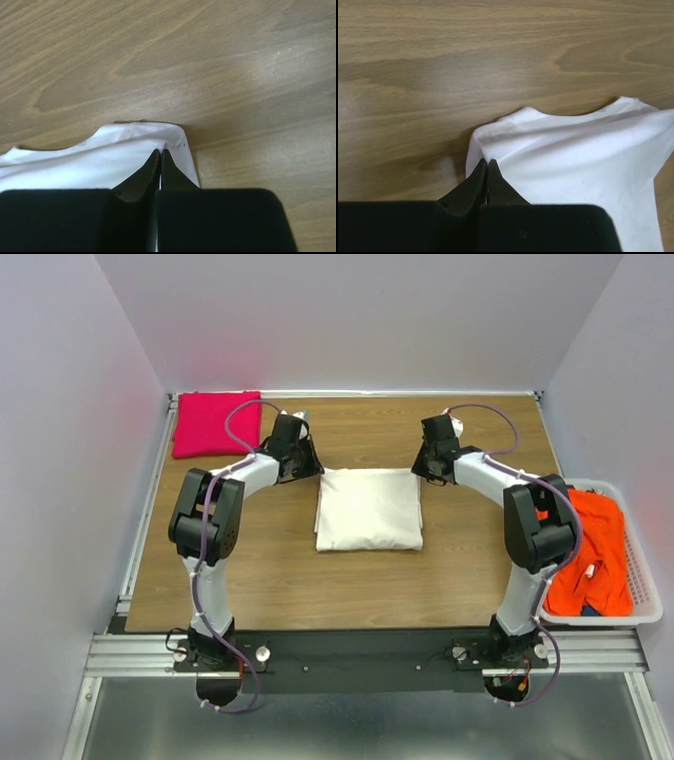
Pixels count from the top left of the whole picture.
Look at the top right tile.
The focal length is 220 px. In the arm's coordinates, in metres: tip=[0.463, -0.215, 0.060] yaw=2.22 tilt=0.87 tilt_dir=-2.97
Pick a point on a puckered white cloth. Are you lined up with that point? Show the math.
Puckered white cloth: at (579, 156)
Spot straight below the gripper: (472, 156)
Gap right in the picture ~ 0.101 m
Gap up in the picture ~ -0.009 m
Picture right, in the arm's axes = (cos(yaw), sin(yaw)) = (cos(2.22), sin(2.22)) = (-0.605, 0.797)
Picture up, in the arm's axes = (-sin(yaw), cos(yaw)) = (-0.797, -0.605)
Move = gap right * picture right + gap up * picture up = 0.101 * (-0.605, 0.797) + (-0.009) * (-0.797, -0.605) = (-0.054, 0.086) m
New position = tip + move = (0.463, -0.215) + (-0.054, 0.086) = (0.409, -0.129) m
Distance to move = sqrt((-0.054)**2 + 0.086**2) = 0.102 m
Lined up (within 0.02 m)? 0.102 >= 0.02, so no
